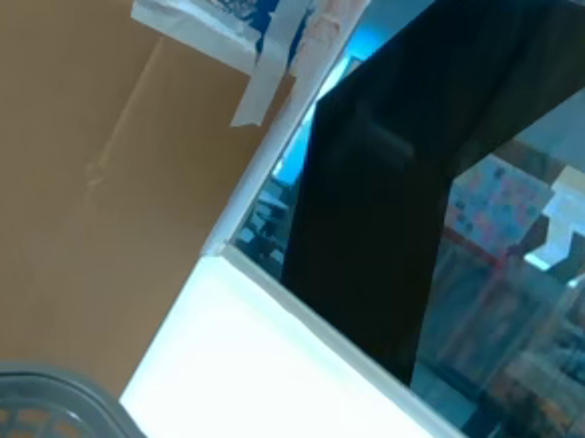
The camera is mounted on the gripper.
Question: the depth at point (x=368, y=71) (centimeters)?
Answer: About 82.0 centimeters

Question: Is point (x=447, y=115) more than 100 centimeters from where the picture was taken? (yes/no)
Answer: No

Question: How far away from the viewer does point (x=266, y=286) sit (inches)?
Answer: About 32.5 inches

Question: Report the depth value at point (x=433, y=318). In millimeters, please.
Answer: About 720 millimeters

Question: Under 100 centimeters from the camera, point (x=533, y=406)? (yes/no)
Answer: Yes

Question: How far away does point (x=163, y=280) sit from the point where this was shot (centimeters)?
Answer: About 81.3 centimeters

